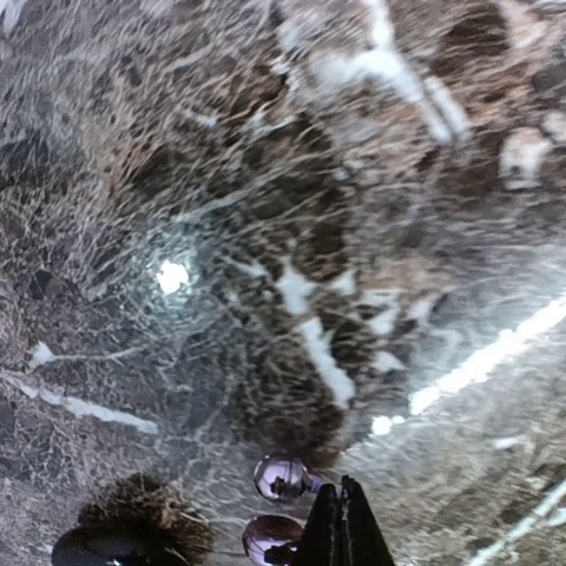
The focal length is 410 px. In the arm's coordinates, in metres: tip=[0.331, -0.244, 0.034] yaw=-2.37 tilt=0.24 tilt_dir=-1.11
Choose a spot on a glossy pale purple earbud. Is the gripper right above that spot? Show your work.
Glossy pale purple earbud: pixel (283, 478)
Going straight down, the gripper lands at: (337, 464)
Gap right in the image ~ -0.015 m
Gap up in the image ~ 0.001 m
Image right, in the arm's axes = (cos(yaw), sin(yaw)) = (cos(-2.37), sin(-2.37)) = (-0.717, -0.697)
Image up, in the arm's axes = (-sin(yaw), cos(yaw)) = (0.697, -0.717)
Move = gap right * image right + gap up * image up = -0.015 * (-0.717, -0.697) + 0.001 * (0.697, -0.717) = (0.011, 0.010) m
Goal = tip + move = (0.331, -0.244) + (0.011, 0.010) = (0.342, -0.234) m
Distance to move = sqrt(0.011**2 + 0.010**2) = 0.015 m
Lined up (within 0.02 m)? 0.015 < 0.02, so yes
